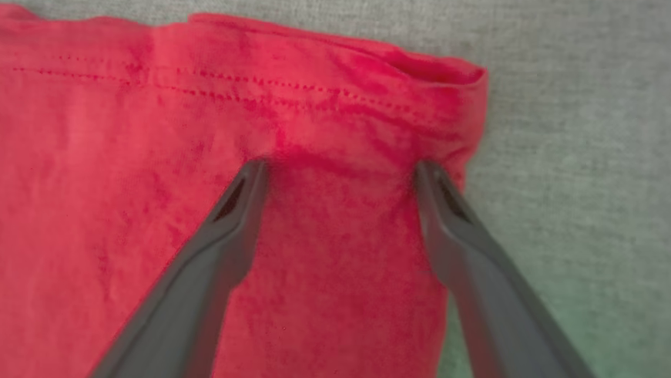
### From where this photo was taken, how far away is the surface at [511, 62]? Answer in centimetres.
10.7 centimetres.

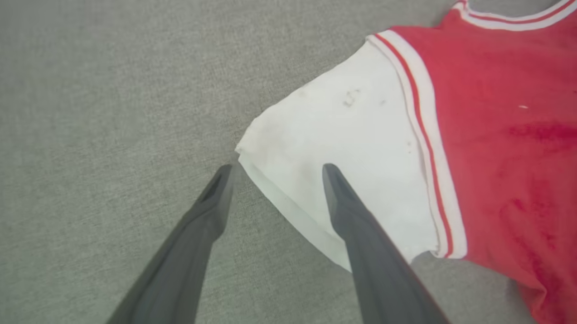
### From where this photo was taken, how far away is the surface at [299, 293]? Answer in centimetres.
13.8 centimetres.

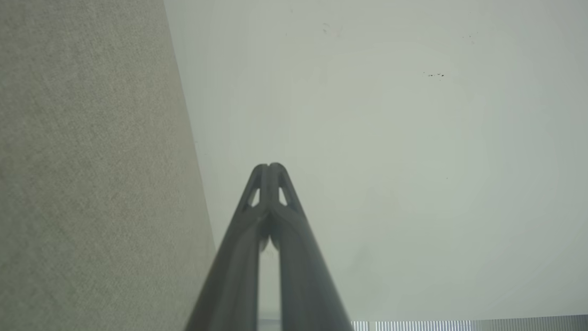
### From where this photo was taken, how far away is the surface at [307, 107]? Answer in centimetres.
60.6 centimetres.

